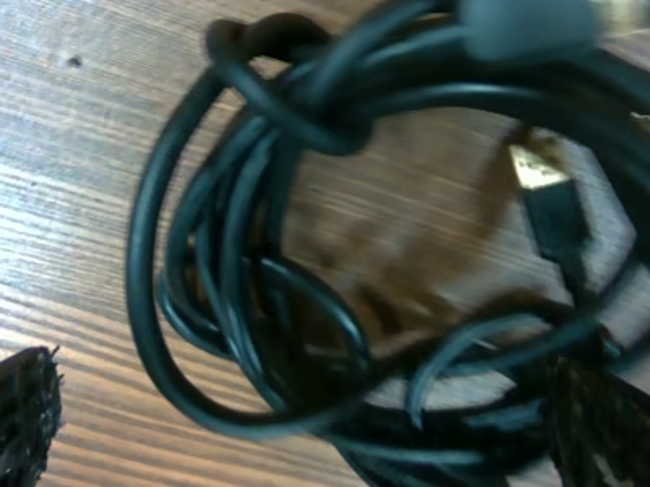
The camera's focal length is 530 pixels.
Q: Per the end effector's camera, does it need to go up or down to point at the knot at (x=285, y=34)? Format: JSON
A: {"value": "up"}
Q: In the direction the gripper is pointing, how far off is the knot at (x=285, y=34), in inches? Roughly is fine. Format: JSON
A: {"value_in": 2}
